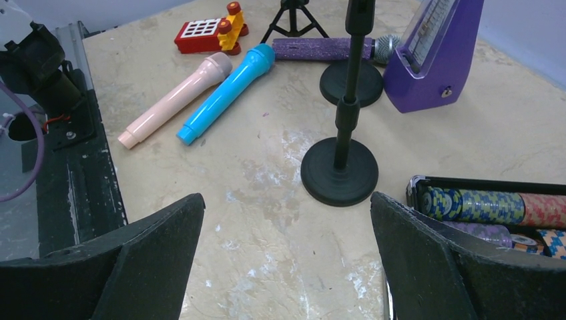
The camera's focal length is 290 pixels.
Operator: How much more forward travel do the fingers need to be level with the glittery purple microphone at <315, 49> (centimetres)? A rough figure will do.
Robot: 43 centimetres
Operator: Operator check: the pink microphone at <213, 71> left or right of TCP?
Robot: left
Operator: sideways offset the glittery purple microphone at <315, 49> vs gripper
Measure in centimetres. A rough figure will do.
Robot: 5 centimetres to the right
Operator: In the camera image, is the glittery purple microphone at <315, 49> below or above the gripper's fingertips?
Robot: above
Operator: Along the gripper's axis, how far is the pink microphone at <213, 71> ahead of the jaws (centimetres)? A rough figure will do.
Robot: 38 centimetres
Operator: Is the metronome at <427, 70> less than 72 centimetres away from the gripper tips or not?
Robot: yes
